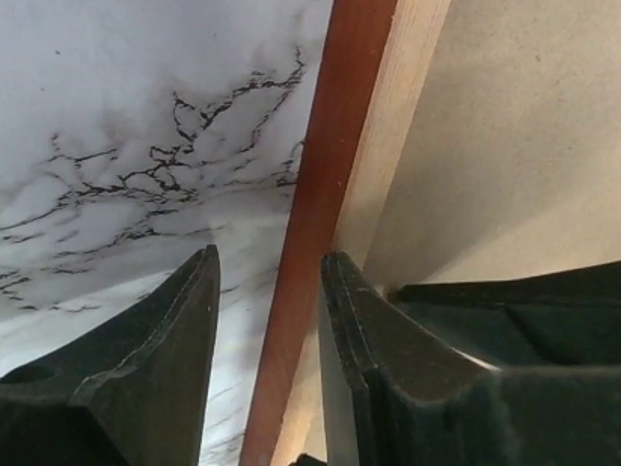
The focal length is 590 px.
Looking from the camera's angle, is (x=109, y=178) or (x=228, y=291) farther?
(x=228, y=291)

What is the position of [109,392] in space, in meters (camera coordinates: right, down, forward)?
(-0.021, 0.017, 0.063)

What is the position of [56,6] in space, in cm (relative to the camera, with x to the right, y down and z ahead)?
(-4.2, -3.7, 9.4)

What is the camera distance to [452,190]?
0.18 m

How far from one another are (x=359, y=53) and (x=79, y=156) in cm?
6.1

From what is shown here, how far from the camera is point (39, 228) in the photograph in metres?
0.12

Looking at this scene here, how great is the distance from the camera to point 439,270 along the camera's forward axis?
0.668 ft

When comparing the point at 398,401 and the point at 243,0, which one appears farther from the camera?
the point at 243,0

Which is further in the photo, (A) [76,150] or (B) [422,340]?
(A) [76,150]

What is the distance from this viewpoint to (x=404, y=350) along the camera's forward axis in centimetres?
8.6

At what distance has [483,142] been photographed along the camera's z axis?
0.552 ft

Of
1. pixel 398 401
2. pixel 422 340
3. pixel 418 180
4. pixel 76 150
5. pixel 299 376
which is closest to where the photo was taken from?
pixel 398 401

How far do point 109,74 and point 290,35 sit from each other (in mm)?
39

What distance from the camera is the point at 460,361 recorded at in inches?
3.21

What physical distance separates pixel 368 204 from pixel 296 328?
51mm

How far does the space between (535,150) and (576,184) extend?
4.5 centimetres

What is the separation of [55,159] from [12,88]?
0.057 ft

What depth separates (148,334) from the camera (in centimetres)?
9.2

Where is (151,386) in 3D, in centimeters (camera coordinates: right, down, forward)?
(-2.0, 2.0, 7.6)

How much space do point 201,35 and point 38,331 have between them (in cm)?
8.2

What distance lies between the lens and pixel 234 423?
0.23m

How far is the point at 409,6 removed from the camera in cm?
11.1

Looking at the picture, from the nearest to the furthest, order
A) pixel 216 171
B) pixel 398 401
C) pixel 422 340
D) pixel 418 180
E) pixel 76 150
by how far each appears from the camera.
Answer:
pixel 398 401 → pixel 422 340 → pixel 76 150 → pixel 216 171 → pixel 418 180
